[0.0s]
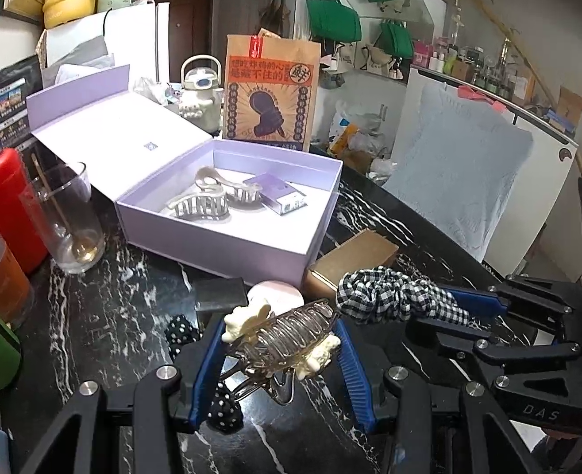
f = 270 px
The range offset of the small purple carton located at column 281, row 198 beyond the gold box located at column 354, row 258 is 11cm.
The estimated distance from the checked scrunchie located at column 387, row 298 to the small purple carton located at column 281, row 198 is 25cm.
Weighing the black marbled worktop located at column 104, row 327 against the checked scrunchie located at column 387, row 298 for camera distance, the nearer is the checked scrunchie.
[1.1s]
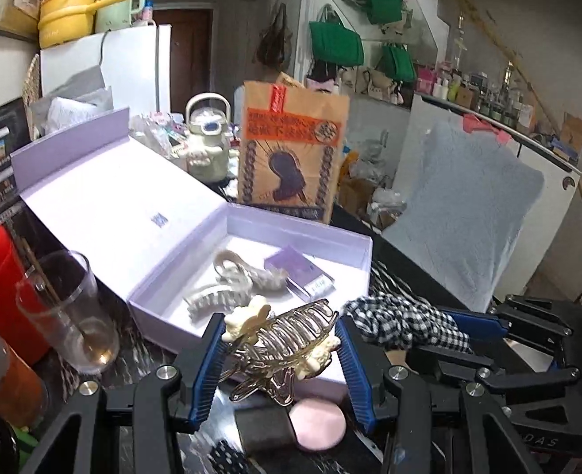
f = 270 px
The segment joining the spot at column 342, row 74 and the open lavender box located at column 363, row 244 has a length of 200cm.
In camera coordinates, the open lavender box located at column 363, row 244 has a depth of 37cm.
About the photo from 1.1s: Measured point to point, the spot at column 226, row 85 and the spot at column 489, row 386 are 368cm apart.
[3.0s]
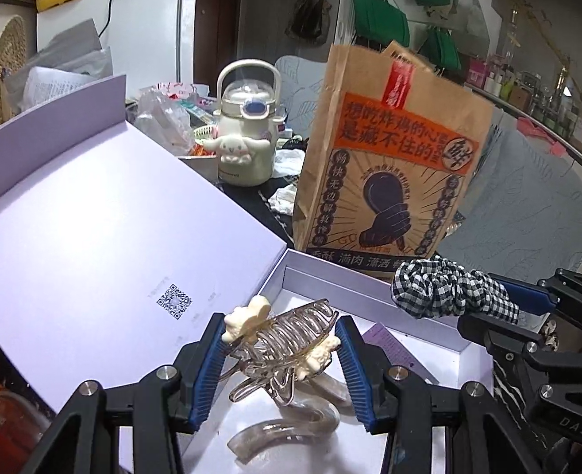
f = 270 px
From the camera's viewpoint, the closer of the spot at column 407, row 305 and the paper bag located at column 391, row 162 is the spot at column 407, row 305.
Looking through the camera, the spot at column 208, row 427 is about 17cm away.
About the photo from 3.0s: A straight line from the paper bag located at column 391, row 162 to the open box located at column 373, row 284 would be 11cm long.
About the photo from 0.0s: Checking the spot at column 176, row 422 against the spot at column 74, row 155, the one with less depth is the spot at column 176, row 422.
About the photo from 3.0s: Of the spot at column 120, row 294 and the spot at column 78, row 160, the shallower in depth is the spot at column 120, row 294.
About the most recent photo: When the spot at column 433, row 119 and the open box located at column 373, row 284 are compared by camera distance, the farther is the open box located at column 373, row 284.
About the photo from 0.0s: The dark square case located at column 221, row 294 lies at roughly 21cm from the camera.
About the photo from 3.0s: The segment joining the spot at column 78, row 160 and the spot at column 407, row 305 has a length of 27cm.
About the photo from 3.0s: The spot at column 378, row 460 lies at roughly 16cm from the camera.
